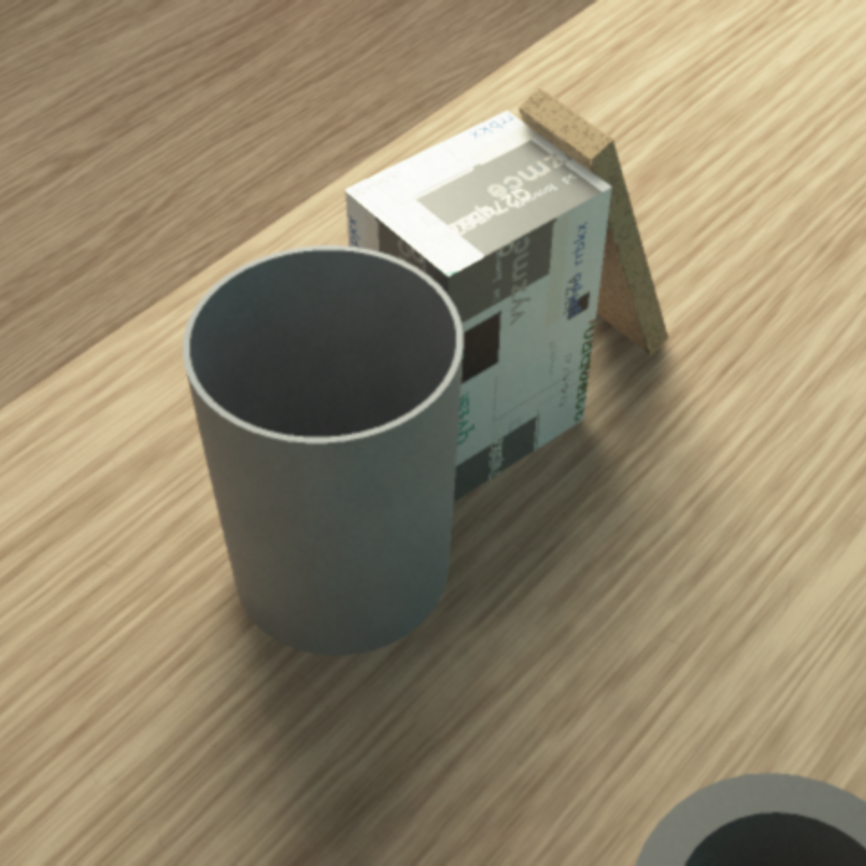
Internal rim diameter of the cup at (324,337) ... 0.092 m
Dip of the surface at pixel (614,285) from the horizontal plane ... 69°
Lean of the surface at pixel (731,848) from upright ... 0°
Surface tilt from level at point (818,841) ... 90°
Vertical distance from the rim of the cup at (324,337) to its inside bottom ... 0.128 m
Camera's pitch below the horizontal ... 49°
